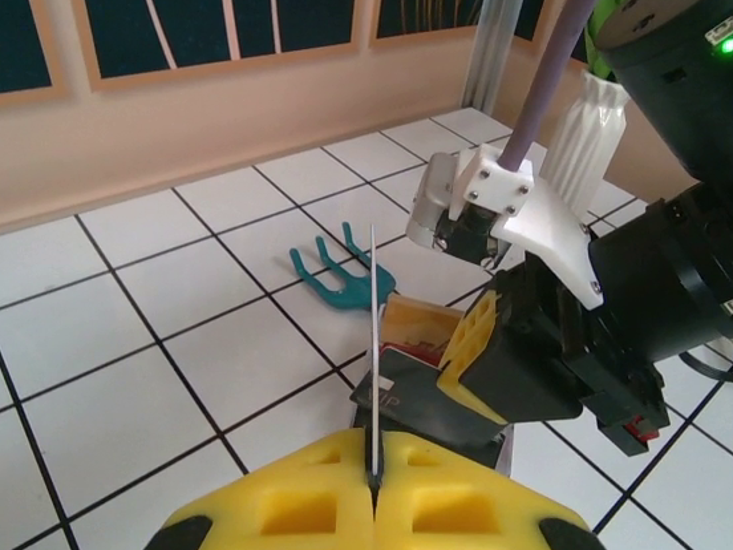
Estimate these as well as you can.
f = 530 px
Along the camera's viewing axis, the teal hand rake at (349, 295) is 46.5 cm out.
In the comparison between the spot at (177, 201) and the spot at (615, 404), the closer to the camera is the spot at (615, 404).
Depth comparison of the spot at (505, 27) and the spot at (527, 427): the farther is the spot at (505, 27).
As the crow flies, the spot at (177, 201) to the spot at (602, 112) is 42.6 cm.
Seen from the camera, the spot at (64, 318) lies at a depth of 41.8 cm.
